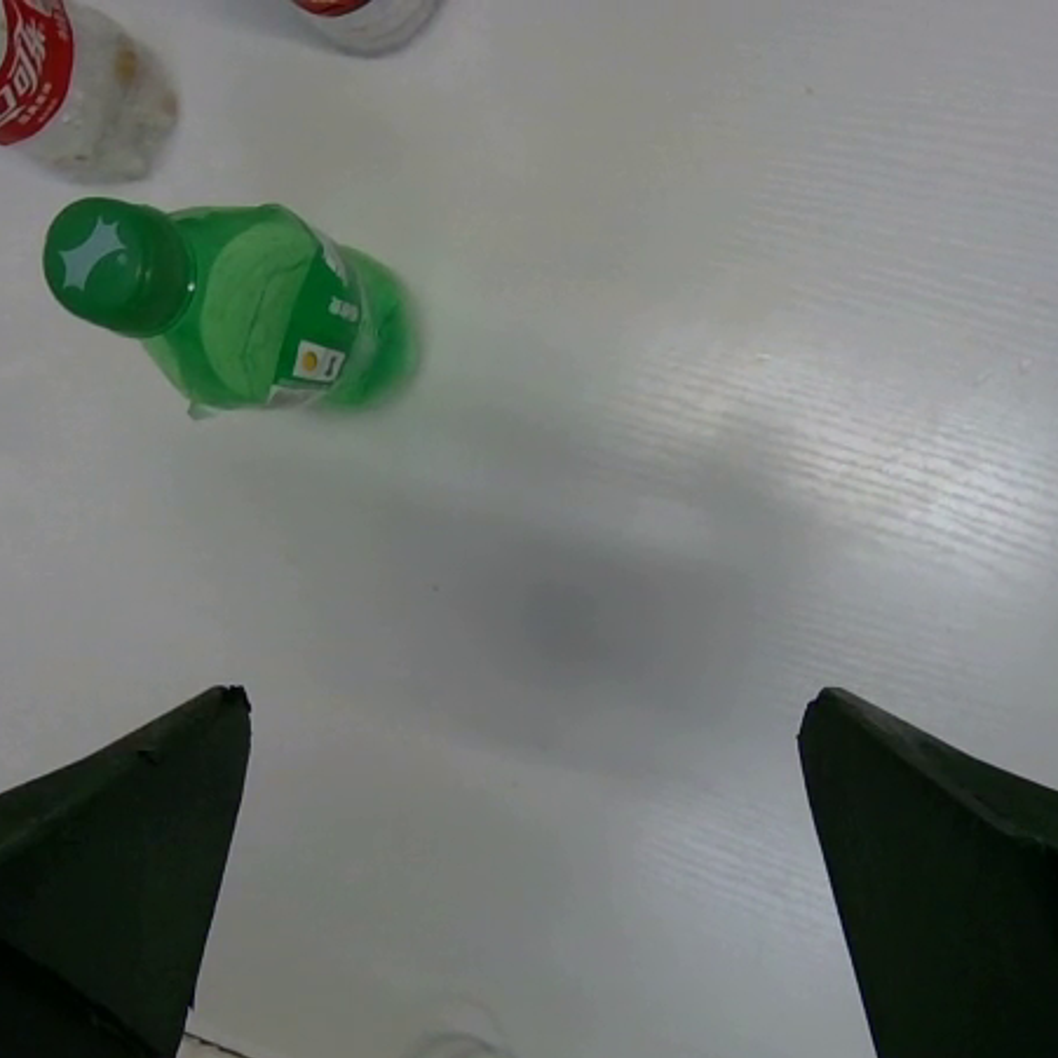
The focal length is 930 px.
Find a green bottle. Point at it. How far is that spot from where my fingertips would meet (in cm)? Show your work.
Where the fingertips would meet: at (522, 709), depth: about 14.9 cm
Green bottle: at (259, 315), depth: about 25.9 cm
Forward = object depth - fingertip depth = 25.9 - 14.9 = 11.0 cm
Right of the fingertips: about -7.6 cm
Down from the fingertips: about -9.5 cm
Distance = sqrt(forward^2 + right^2 + down^2) = sqrt(11.0^2 + (-7.6)^2 + (-9.5)^2) = 16.4 cm
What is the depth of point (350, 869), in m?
0.396
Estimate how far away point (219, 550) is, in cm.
39.1
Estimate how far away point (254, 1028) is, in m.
0.417
